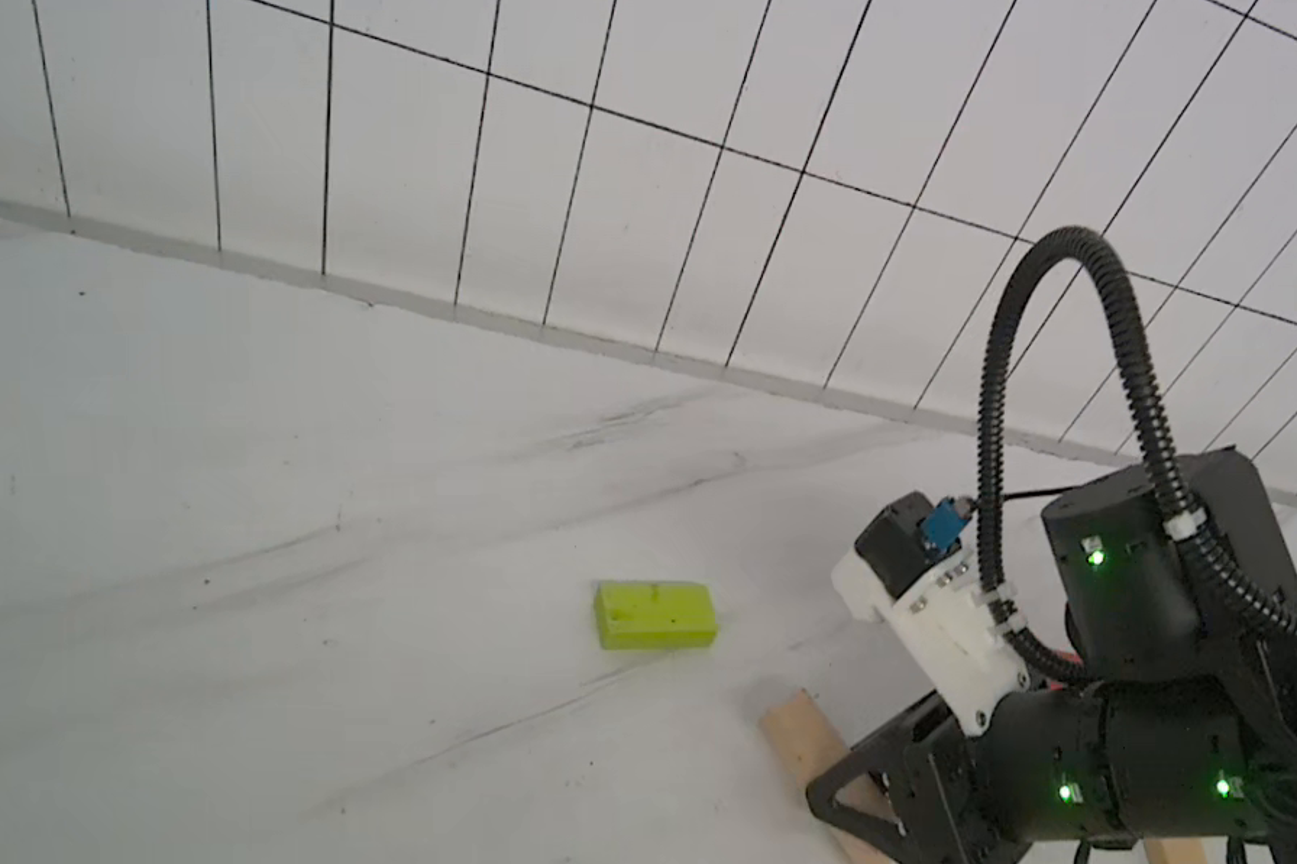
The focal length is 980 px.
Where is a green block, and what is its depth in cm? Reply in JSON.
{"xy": [652, 617], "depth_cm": 49.8}
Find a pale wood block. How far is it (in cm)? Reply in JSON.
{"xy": [796, 720], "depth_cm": 51.1}
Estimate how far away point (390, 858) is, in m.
0.40
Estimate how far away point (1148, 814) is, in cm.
34.8
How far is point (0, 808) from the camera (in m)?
0.36
